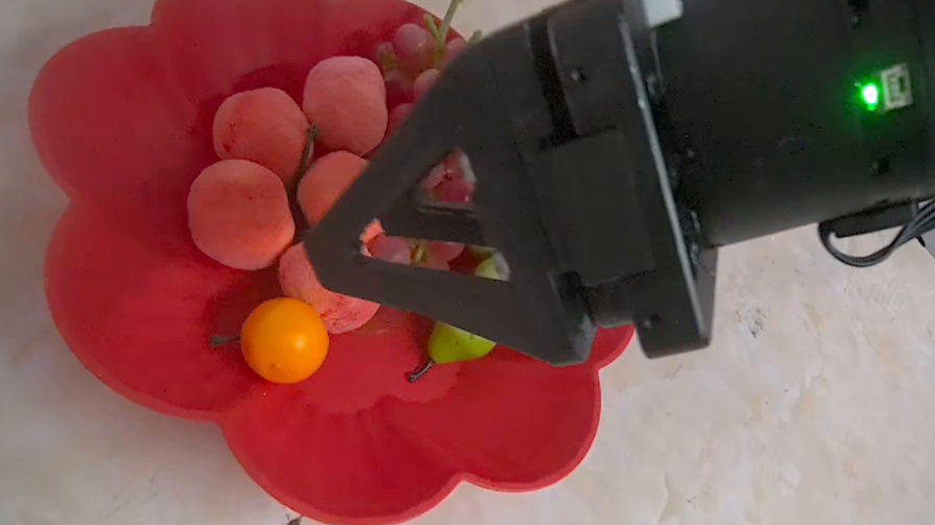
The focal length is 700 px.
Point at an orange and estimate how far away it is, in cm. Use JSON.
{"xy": [284, 339], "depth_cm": 27.2}
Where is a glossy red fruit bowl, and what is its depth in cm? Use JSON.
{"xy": [354, 443], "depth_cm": 28.6}
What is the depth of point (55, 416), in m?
0.251
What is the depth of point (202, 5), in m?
0.300
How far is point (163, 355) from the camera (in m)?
0.251
